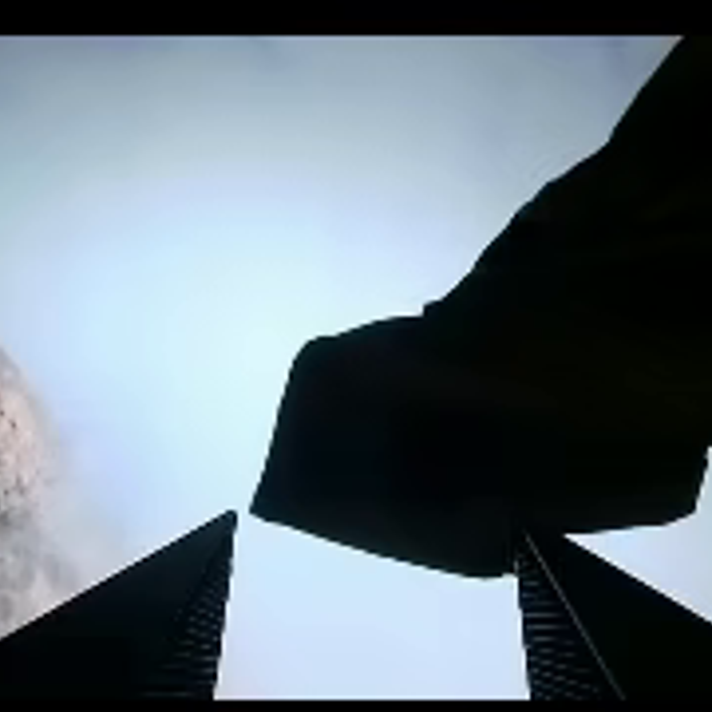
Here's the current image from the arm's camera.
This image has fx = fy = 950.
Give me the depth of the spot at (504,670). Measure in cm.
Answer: 42.3 centimeters.
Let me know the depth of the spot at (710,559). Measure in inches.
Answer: 16.5 inches.
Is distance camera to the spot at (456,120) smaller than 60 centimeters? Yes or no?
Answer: Yes.
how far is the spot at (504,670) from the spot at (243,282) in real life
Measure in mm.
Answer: 216 millimeters.
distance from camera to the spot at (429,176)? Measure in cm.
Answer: 46.1 centimeters.
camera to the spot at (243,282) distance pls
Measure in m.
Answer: 0.457 meters.
